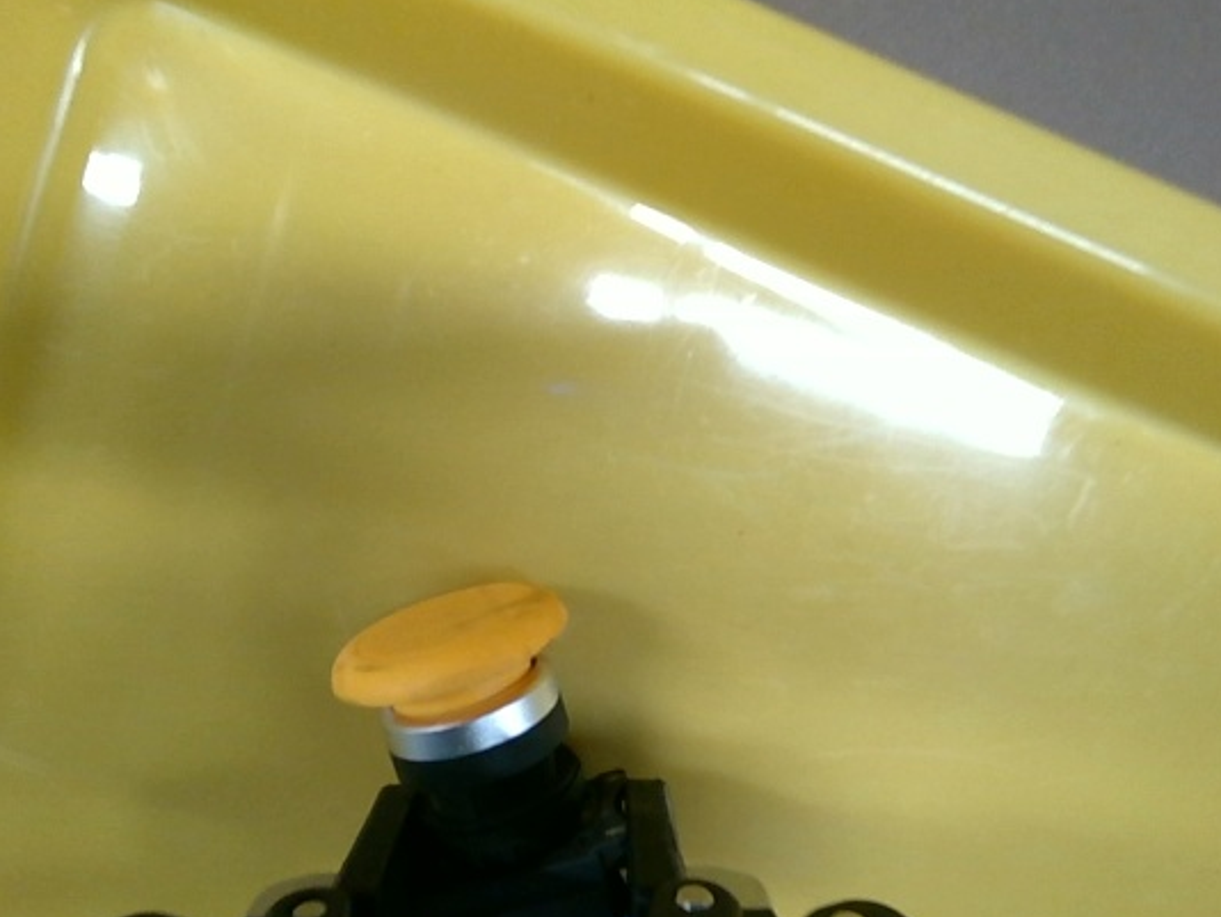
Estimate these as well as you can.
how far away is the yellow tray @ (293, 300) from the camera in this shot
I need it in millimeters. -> around 152 millimeters
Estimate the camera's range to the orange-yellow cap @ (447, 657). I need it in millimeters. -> around 135 millimeters
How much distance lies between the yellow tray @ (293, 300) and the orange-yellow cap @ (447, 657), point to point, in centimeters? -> around 6.7 centimeters
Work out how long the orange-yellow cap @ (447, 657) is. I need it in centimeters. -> around 3.6 centimeters
